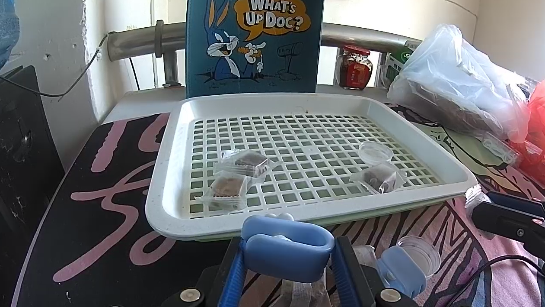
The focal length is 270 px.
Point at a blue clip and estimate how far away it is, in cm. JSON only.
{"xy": [298, 257], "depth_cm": 10.6}
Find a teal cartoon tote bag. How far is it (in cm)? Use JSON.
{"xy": [255, 5], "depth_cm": 41.2}
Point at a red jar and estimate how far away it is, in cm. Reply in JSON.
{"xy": [354, 68], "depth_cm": 56.4}
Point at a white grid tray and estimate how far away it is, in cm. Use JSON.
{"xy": [313, 134], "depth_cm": 33.5}
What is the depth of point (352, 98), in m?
0.411
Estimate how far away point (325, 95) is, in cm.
40.1
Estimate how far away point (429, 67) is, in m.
0.474
